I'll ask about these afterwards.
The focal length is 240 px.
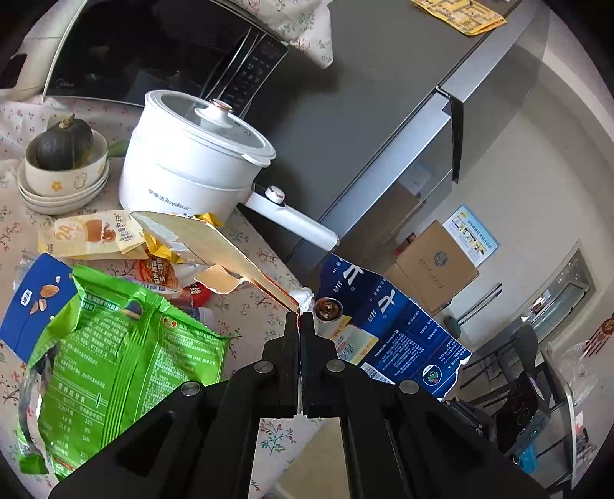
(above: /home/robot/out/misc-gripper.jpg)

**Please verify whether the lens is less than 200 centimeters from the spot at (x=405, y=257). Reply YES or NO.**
YES

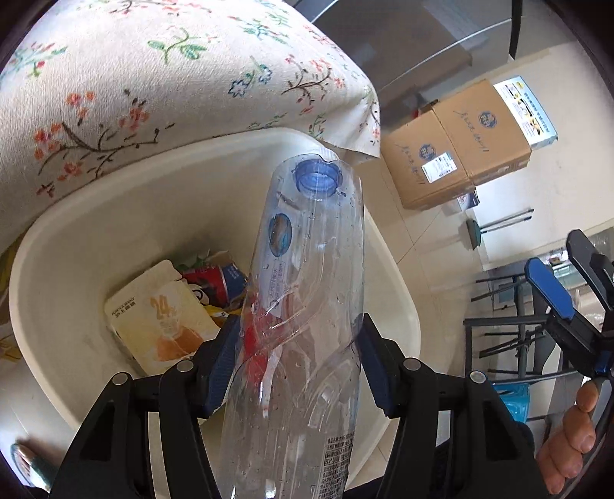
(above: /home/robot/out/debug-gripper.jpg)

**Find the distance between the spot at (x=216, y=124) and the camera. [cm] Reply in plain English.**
Around 8.6 centimeters.

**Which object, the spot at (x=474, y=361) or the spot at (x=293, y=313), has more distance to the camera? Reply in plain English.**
The spot at (x=474, y=361) lies farther out.

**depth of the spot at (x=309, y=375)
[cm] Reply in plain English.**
Close to 8.1 centimeters.

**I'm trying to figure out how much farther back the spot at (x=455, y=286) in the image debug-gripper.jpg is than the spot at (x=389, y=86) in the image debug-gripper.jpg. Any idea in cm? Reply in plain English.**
About 63.7 centimeters further away.

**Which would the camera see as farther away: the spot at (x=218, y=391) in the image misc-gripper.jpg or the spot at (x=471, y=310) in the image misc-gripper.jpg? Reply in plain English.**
I'd go with the spot at (x=471, y=310) in the image misc-gripper.jpg.

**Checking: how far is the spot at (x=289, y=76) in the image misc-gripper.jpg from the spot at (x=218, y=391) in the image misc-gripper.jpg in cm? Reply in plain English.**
roughly 80.8 centimeters

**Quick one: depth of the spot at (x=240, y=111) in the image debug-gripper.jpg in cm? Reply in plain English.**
9.0 centimeters or so.

